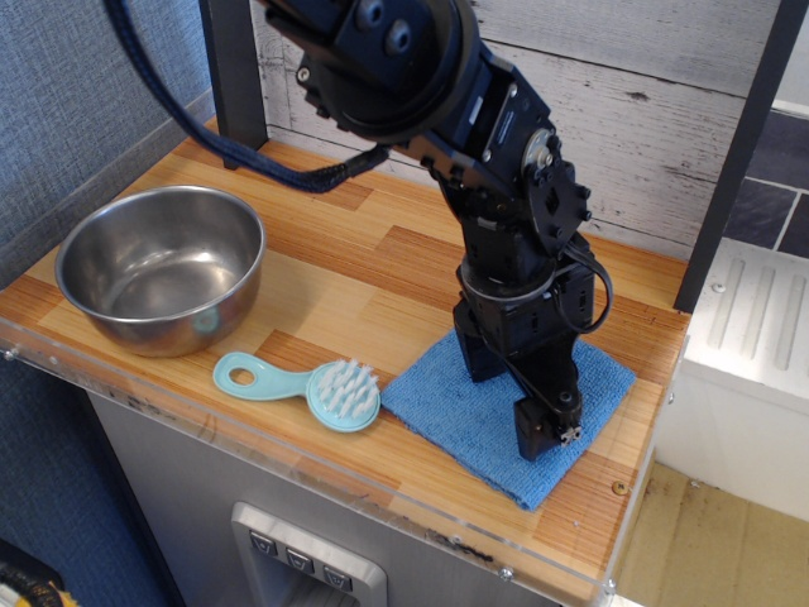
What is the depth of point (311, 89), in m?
0.24
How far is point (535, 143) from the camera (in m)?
0.27
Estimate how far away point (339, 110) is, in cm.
22.3
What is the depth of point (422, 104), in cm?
21.3
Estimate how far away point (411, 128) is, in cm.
21.5
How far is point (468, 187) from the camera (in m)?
0.28
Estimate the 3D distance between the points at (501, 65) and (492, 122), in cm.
1.8
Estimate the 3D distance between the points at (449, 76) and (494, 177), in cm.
5.9
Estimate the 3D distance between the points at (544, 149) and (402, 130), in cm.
8.2
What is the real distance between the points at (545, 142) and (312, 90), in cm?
8.7
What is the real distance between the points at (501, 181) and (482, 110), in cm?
2.6
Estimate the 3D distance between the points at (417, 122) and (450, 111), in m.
0.03
